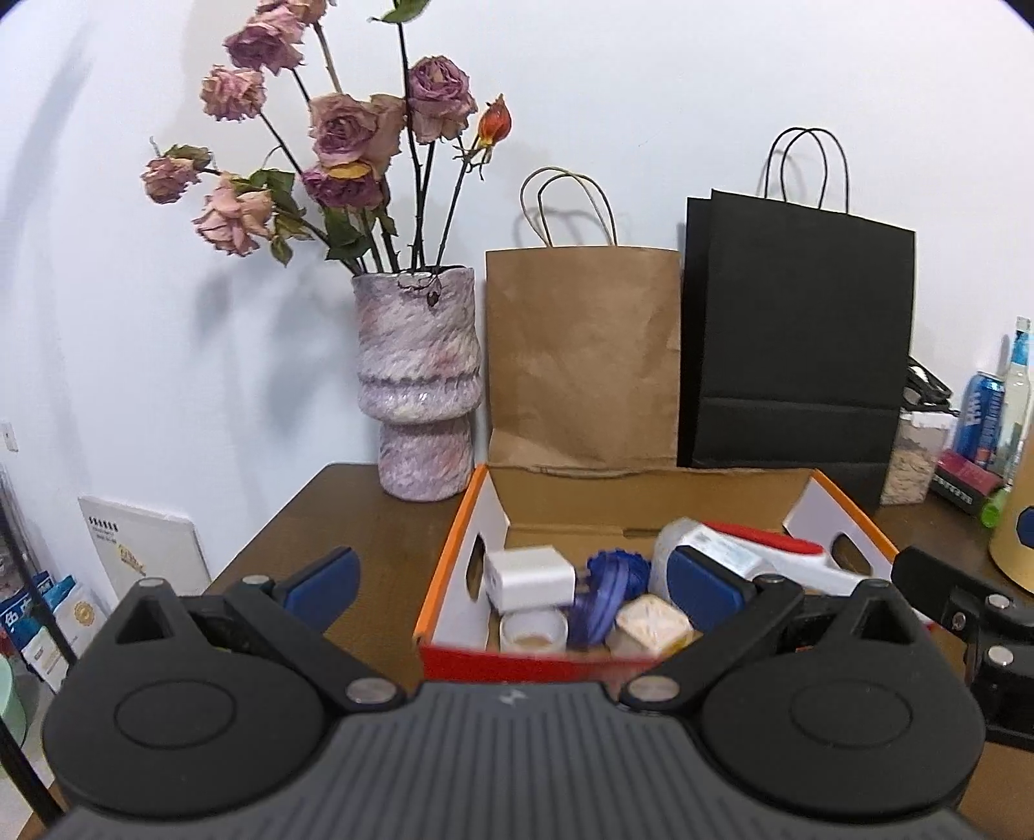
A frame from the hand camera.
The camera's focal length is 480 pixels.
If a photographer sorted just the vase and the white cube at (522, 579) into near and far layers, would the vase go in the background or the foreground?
The background.
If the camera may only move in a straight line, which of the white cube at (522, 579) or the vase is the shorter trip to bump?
The white cube.
